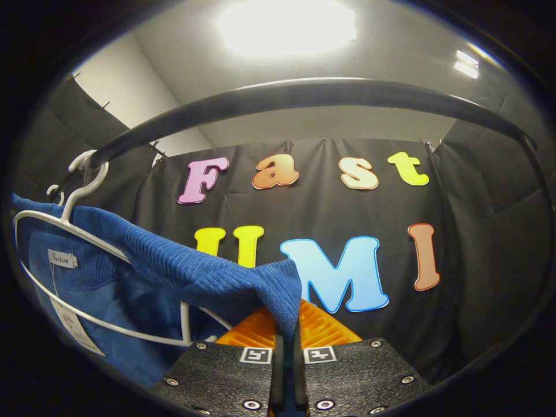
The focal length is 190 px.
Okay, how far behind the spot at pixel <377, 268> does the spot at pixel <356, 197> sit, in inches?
7 in
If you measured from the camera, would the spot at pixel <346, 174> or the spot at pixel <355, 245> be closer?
the spot at pixel <355, 245>
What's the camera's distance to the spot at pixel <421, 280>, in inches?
18 in
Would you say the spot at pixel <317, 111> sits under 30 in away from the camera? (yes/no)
no
